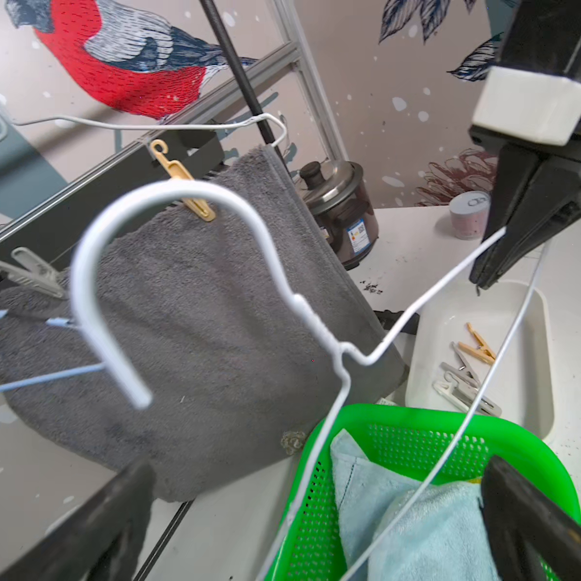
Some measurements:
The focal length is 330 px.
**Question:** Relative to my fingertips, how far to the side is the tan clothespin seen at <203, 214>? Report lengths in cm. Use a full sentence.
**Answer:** The side-to-side move that centers the gripper on the tan clothespin seen at <203, 214> is 10.9 centimeters left.

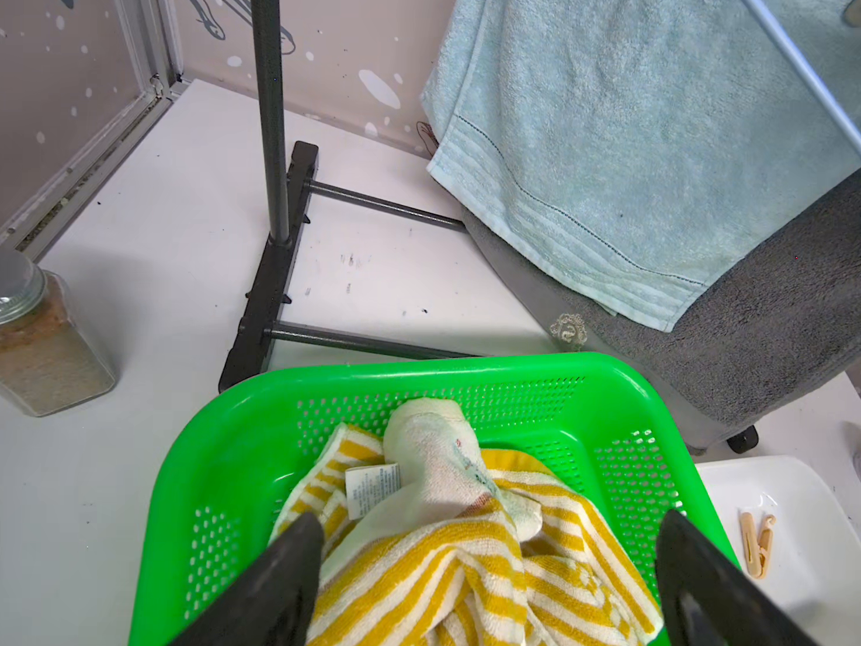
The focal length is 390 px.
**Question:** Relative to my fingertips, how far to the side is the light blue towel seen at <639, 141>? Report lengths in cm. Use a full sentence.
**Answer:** The side-to-side move that centers the gripper on the light blue towel seen at <639, 141> is 11.6 centimeters right.

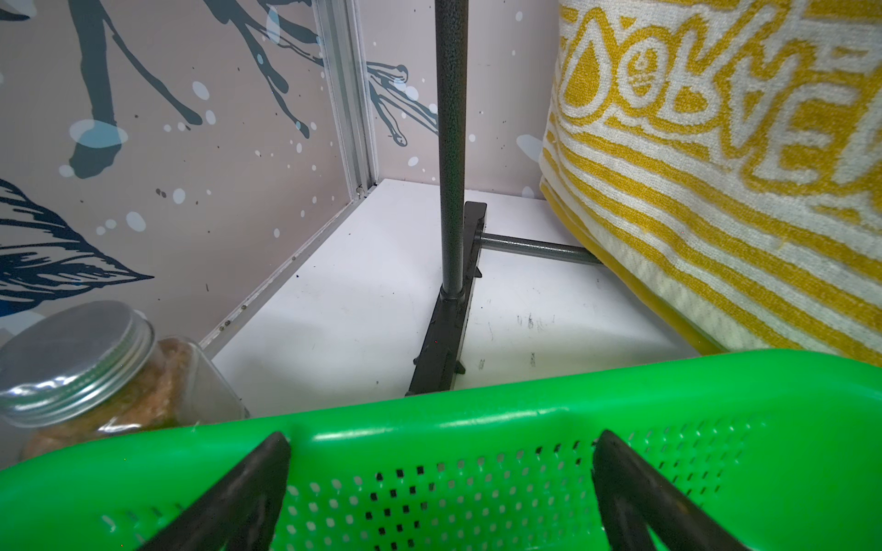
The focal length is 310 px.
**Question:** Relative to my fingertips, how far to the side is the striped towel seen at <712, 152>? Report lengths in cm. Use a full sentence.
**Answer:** The side-to-side move that centers the gripper on the striped towel seen at <712, 152> is 15.4 centimeters right.

